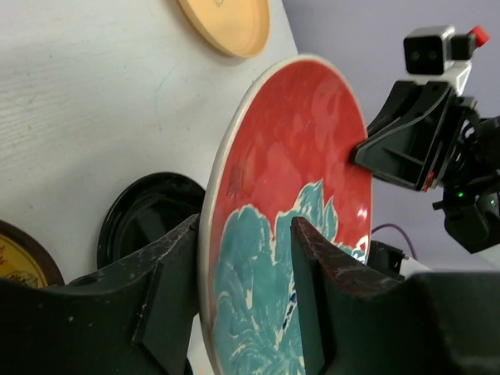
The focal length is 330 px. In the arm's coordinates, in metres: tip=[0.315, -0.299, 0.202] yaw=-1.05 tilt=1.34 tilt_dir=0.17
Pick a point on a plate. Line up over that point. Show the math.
Plate: at (290, 167)
Spot straight below the gripper: (235, 224)
Offset right in the image: about 0.048 m
Offset up in the image: about 0.040 m
Image right, in the arm's axes = (cos(yaw), sin(yaw)) = (cos(-1.05), sin(-1.05)) = (0.498, -0.867)
Image up, in the arm's axes = (-sin(yaw), cos(yaw)) = (0.867, 0.498)
Move = offset right * image right + offset up * image up = 0.048 * (0.498, -0.867) + 0.040 * (0.867, 0.498) = (0.059, -0.022) m
Goal = tip + move = (0.315, -0.299) + (0.059, -0.022) = (0.374, -0.321) m
Length of the move = sqrt(0.059^2 + (-0.022)^2) = 0.063 m
Lined up before moving (within 0.02 m)? 0.063 >= 0.02, so no
